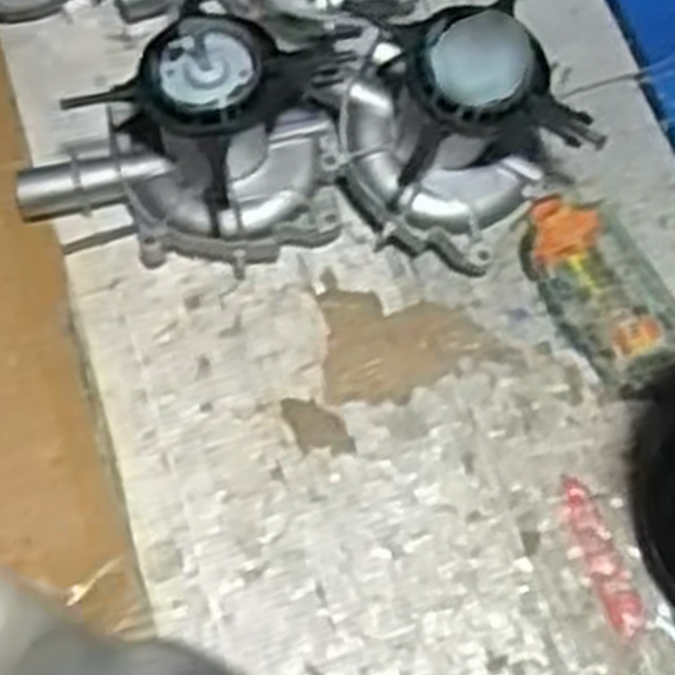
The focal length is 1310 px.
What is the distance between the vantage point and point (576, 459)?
612 mm

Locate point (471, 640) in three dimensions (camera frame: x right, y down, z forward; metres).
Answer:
(0.059, 0.132, 0.583)

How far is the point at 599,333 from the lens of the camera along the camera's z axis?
636mm

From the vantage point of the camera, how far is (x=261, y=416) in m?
0.629

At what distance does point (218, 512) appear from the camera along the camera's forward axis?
2.005ft

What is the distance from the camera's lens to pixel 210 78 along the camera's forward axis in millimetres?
586

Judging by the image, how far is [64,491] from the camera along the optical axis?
2.032 ft

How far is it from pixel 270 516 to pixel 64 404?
0.374 feet

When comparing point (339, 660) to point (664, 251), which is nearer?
point (339, 660)

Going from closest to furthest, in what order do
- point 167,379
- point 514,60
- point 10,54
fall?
point 514,60
point 167,379
point 10,54

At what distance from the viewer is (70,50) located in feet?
2.354

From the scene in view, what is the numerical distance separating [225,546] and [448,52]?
0.799 ft

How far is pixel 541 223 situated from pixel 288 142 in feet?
0.441

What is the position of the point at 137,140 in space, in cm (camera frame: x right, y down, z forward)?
(-10.2, -10.0, 66.5)

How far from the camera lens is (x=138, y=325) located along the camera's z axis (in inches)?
25.55

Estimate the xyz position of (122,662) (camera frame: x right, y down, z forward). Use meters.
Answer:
(-0.069, 0.104, 0.434)

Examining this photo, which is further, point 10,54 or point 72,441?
point 10,54

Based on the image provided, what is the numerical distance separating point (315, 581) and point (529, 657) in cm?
10.0

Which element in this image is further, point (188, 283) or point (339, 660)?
point (188, 283)

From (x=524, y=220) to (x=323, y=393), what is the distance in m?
0.135

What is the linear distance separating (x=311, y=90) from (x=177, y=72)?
0.088m

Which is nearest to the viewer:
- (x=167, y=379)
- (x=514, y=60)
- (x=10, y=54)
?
(x=514, y=60)

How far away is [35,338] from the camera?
0.647 metres
